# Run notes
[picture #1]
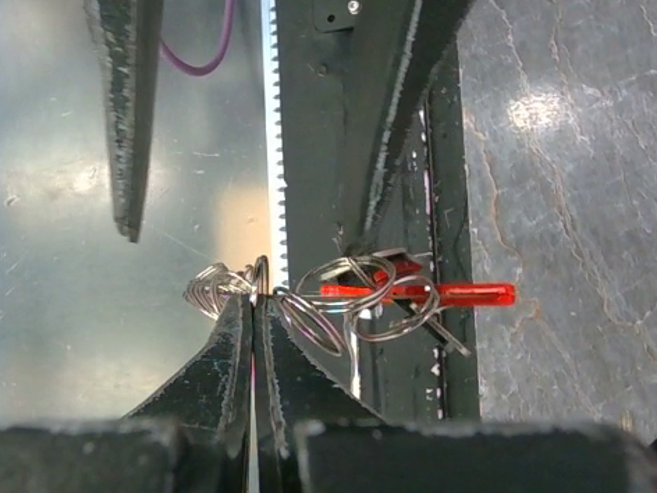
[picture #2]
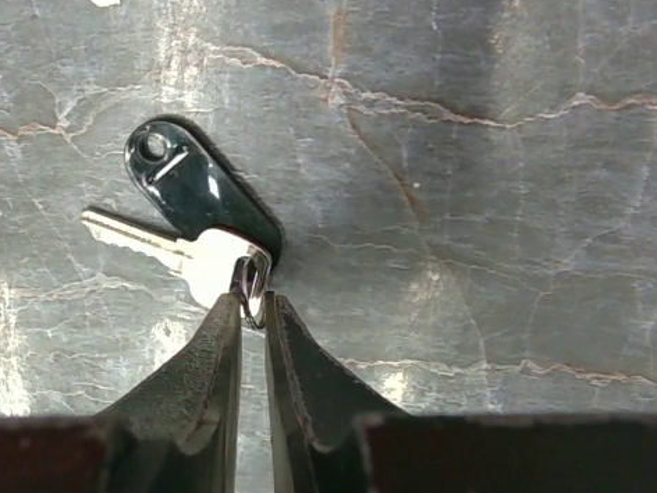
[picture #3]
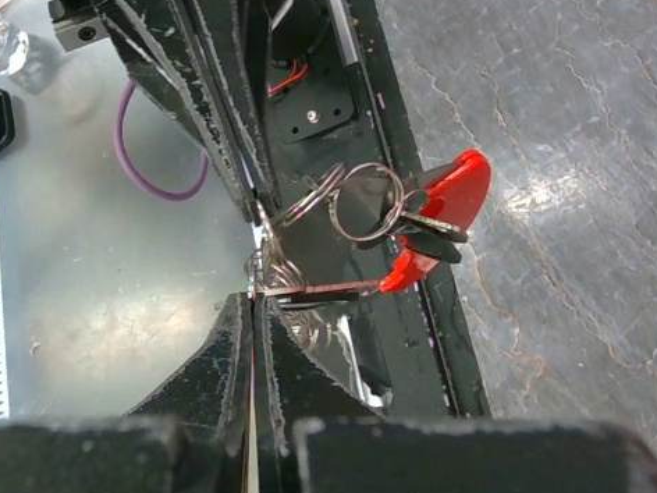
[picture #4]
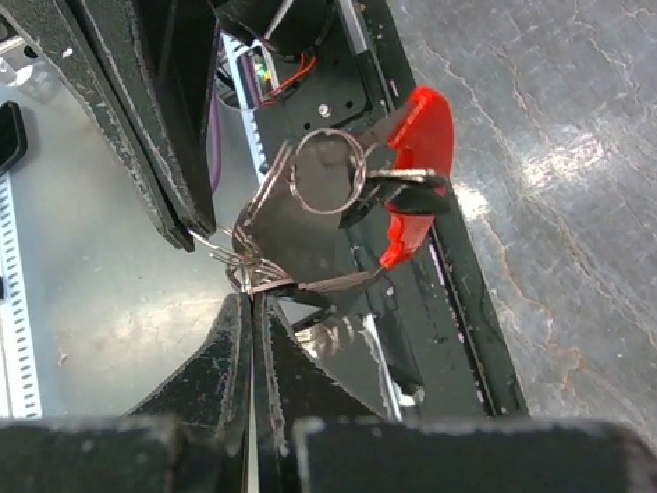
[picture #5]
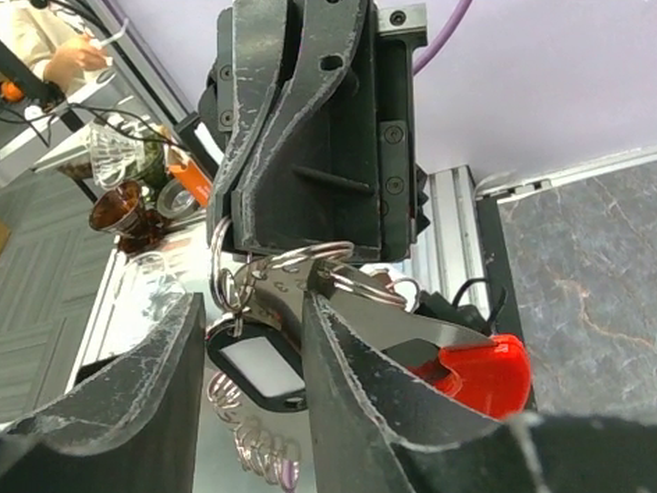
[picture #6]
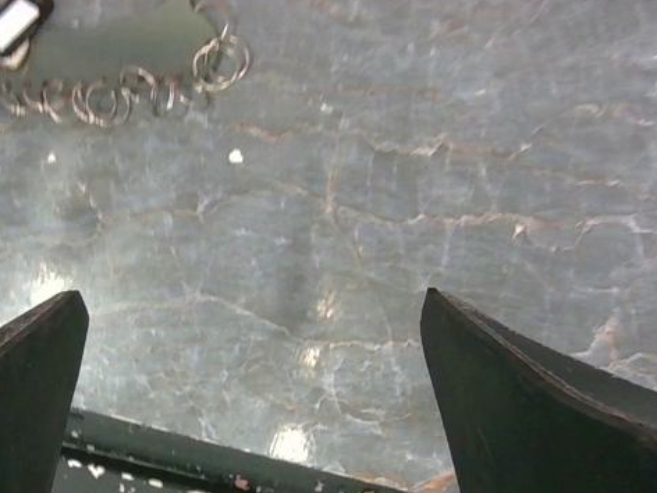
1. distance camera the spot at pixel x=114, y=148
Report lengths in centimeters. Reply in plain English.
Estimated at 30.8 centimeters.
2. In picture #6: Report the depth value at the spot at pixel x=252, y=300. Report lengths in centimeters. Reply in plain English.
It's roughly 31.7 centimeters from the lens.
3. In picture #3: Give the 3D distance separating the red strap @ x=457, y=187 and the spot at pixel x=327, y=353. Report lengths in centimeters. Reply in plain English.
30.2 centimeters
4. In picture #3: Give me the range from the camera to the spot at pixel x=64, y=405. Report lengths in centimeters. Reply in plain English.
About 58.6 centimeters from the camera.
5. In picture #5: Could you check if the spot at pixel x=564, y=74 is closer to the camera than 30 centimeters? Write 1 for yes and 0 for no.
0
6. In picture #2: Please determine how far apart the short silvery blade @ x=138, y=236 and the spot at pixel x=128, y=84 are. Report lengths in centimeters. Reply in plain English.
Around 4.0 centimeters.
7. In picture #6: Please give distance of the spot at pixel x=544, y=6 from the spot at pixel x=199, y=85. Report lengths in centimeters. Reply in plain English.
I'd say 19.6 centimeters.
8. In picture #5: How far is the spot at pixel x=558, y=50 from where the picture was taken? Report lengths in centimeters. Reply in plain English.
Depth: 66.0 centimeters.
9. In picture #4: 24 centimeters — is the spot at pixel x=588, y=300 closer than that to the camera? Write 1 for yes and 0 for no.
0
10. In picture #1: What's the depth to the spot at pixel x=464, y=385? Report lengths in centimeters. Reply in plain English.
About 44.7 centimeters.
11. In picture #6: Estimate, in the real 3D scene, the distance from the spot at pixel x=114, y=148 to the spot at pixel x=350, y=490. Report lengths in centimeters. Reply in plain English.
Roughly 22.2 centimeters in a straight line.
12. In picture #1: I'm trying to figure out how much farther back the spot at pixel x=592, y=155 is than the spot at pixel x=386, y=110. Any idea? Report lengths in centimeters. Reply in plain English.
Something like 29.8 centimeters.
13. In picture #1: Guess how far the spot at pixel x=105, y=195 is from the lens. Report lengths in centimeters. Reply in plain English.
Approximately 54.3 centimeters.
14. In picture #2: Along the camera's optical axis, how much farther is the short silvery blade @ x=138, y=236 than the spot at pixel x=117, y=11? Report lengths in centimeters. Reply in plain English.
The short silvery blade @ x=138, y=236 sits 2.5 centimeters further back.
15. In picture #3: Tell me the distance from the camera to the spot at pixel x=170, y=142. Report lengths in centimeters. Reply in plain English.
58.0 centimeters.
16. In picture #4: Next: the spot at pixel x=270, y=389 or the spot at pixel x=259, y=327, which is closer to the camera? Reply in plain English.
It's the spot at pixel x=270, y=389.
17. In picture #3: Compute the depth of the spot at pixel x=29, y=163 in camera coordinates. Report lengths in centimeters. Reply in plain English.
That's 66.4 centimeters.
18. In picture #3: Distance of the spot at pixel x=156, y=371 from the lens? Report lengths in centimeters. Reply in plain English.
Somewhere near 54.4 centimeters.
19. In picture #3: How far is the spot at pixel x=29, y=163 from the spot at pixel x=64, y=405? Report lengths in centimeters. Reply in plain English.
Approximately 28.3 centimeters.
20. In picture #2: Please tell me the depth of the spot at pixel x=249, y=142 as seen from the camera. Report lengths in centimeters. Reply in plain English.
The camera is 14.1 centimeters from the spot at pixel x=249, y=142.
